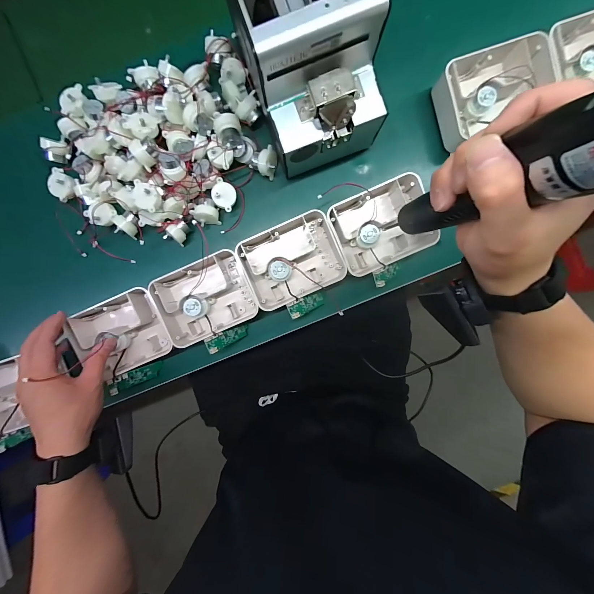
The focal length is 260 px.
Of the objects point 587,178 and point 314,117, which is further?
point 314,117

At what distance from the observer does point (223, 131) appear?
12.72 inches

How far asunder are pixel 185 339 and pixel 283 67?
0.34m

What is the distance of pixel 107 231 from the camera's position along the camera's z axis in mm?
370

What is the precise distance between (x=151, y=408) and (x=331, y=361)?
0.81 meters

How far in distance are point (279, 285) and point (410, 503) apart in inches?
11.13

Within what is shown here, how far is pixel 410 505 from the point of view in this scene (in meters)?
0.25

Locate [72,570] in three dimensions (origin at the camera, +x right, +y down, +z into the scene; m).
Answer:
(-0.241, 0.294, 0.284)

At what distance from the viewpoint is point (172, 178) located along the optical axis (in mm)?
337

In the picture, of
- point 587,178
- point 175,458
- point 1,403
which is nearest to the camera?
point 587,178

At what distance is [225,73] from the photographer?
1.113 ft

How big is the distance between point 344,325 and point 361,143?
0.30 meters

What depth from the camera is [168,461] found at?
1.05 m

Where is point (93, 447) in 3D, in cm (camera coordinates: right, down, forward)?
(-23.9, 17.7, 31.0)

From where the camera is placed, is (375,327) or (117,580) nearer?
(117,580)

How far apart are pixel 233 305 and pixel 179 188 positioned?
16.9 centimetres

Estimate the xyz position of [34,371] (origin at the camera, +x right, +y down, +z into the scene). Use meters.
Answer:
(-0.292, 0.083, 0.294)

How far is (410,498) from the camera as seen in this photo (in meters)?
0.25

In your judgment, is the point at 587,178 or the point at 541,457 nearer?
the point at 587,178

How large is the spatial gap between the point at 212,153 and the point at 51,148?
0.723ft

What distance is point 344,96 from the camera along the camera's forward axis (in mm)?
271

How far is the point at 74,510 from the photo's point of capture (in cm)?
29.2

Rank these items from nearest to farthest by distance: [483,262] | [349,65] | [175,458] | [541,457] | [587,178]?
[587,178] < [483,262] < [541,457] < [349,65] < [175,458]
